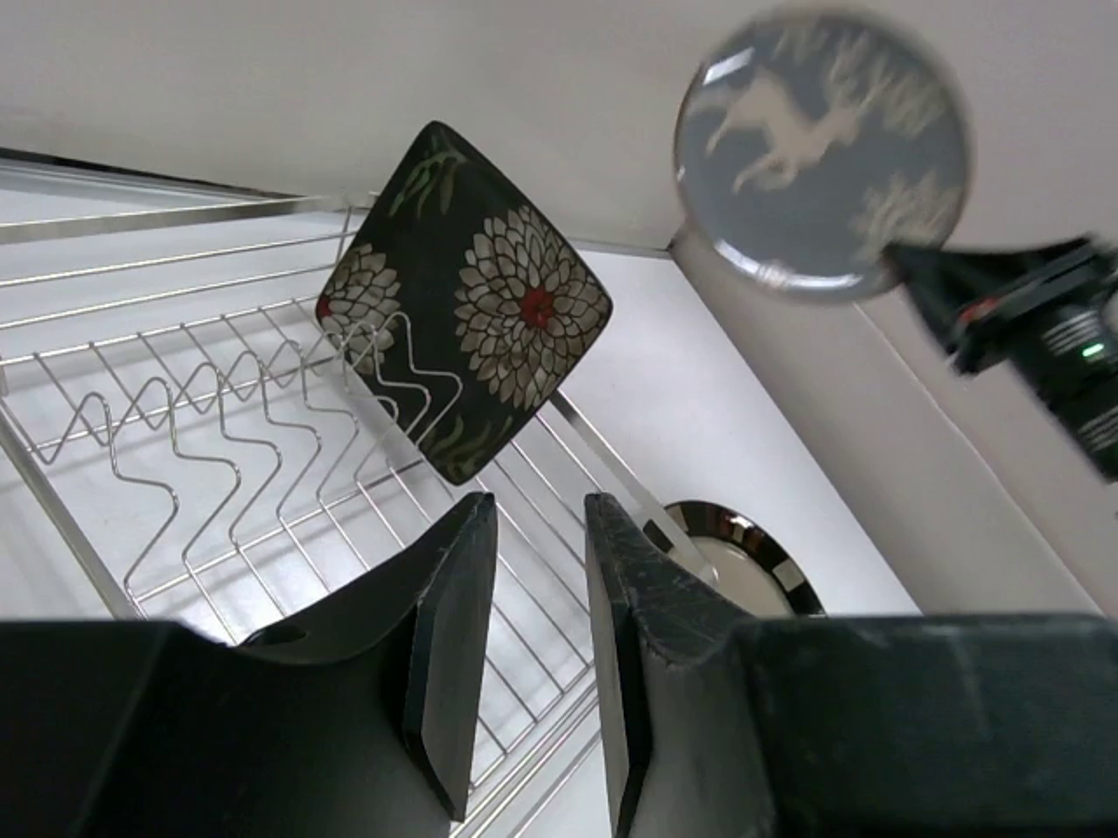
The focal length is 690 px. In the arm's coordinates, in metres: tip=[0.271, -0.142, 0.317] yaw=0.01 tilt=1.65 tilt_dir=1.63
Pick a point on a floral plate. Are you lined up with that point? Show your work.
Floral plate: at (451, 252)
Spot straight below the gripper: (258, 833)
Error right in the picture ≈ 0.003 m
Error up in the picture ≈ 0.323 m
Picture right, in the arm's axes = (cos(yaw), sin(yaw)) = (cos(0.01), sin(0.01)) = (1.000, 0.010)
Picture up, in the arm's axes = (-sin(yaw), cos(yaw)) = (-0.010, 1.000)
Move = error right × picture right + error up × picture up = 0.003 × (1.000, 0.010) + 0.323 × (-0.010, 1.000) = (0.000, 0.323) m
New position = tip + move = (0.271, -0.142) + (0.000, 0.323) = (0.271, 0.181) m
Distance to move = √(0.000² + 0.323²) = 0.323 m
Lined up (within 0.02 m)? 0.323 ≥ 0.02, so no
